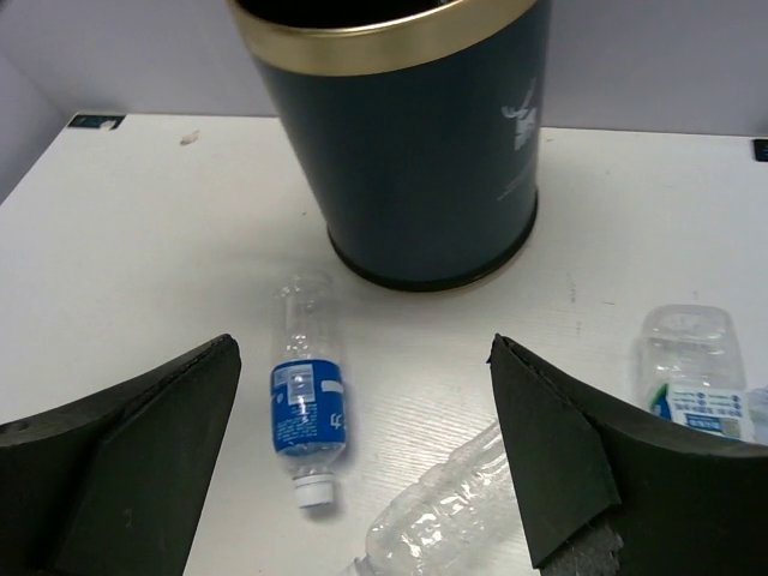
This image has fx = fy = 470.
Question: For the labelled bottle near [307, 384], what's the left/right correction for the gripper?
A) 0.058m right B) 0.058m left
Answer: B)

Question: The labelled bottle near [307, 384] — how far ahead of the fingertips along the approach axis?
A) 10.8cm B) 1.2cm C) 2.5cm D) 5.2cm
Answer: A)

